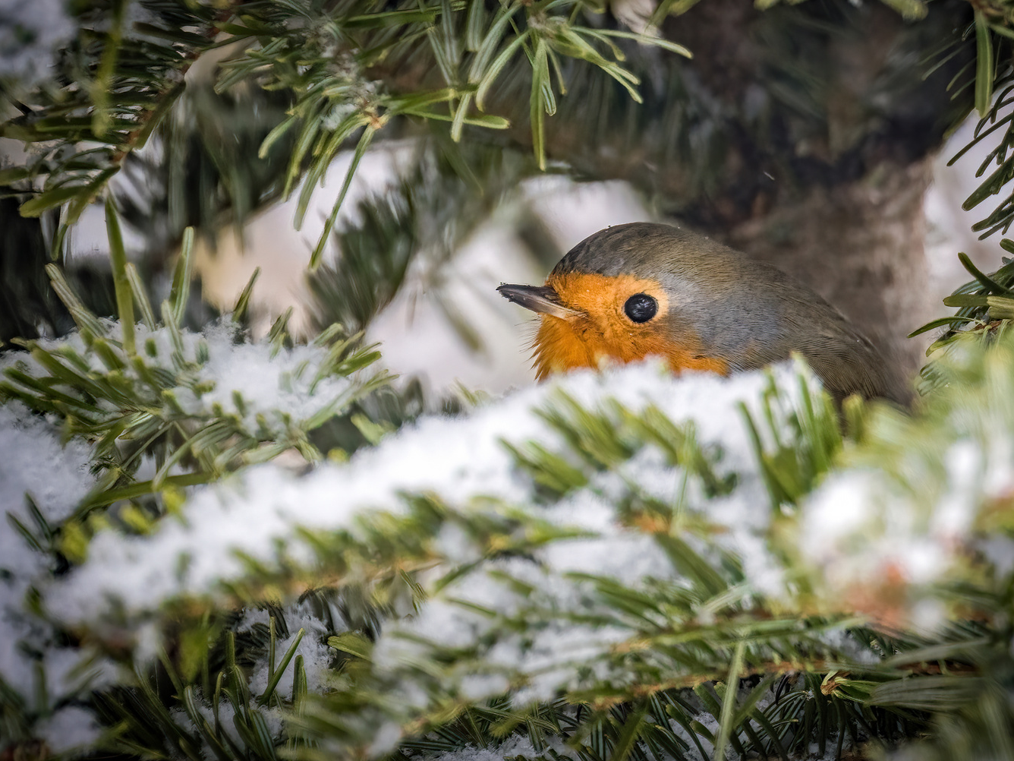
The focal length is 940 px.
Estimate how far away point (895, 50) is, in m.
0.14
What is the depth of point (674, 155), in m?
0.15
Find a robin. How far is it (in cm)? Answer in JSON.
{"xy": [693, 313], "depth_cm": 15.4}
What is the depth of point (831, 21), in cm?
13.7
